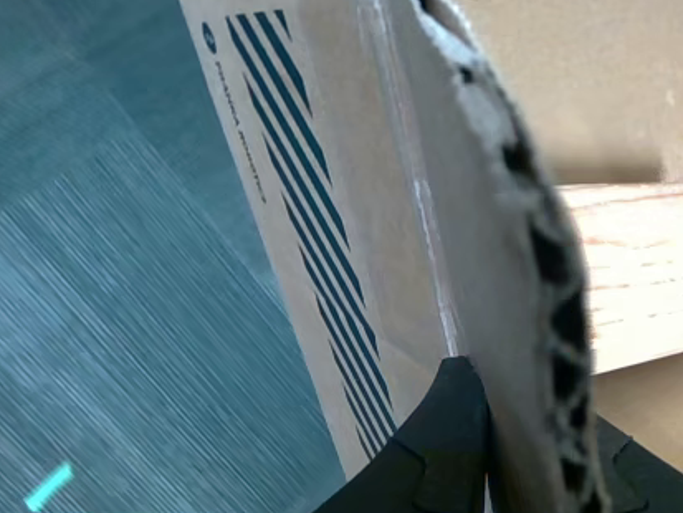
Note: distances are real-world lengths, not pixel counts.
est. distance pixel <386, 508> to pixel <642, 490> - 25 mm
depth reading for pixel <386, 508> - 58 mm
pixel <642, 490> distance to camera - 59 mm
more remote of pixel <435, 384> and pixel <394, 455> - pixel <435, 384>
